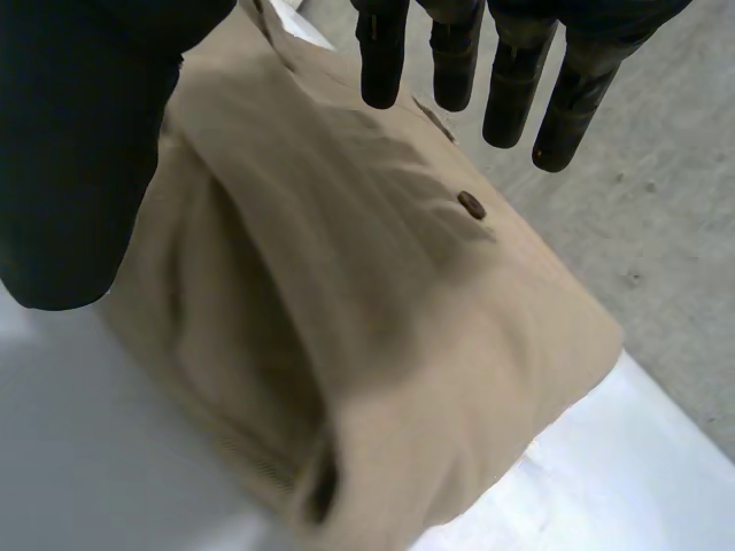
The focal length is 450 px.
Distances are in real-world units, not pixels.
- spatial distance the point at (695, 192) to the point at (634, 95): 0.150 m.
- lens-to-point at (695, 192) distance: 0.566 m.
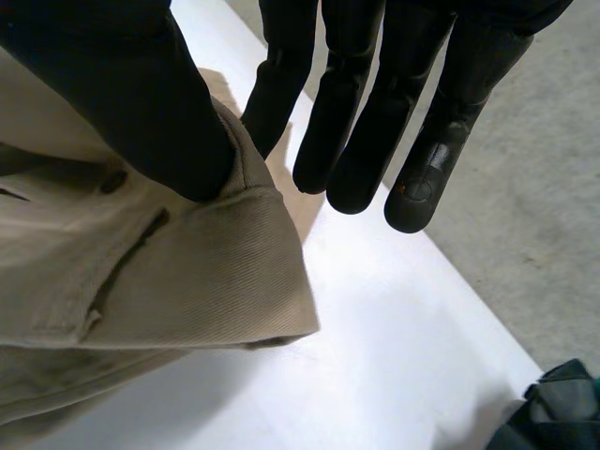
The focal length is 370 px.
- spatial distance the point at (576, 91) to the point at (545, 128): 0.063 m.
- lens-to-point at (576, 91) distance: 0.550 m.
